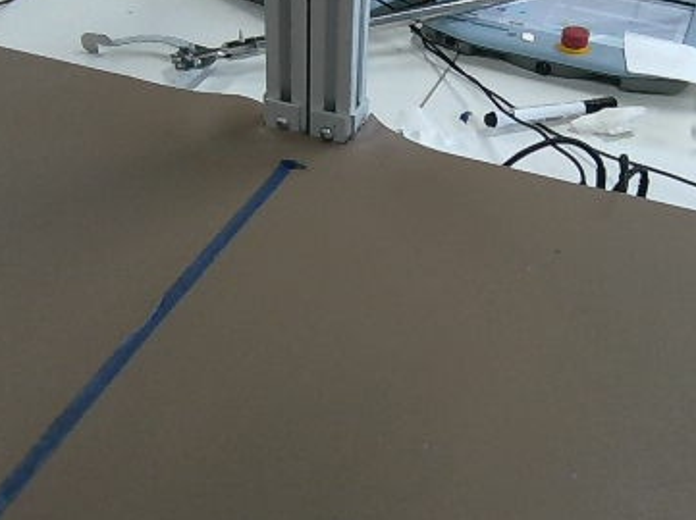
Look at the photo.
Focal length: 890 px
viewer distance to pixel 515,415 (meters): 0.430
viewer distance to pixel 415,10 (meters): 0.955
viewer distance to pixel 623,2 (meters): 0.997
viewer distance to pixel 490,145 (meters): 0.808
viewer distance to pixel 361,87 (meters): 0.594
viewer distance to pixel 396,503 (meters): 0.391
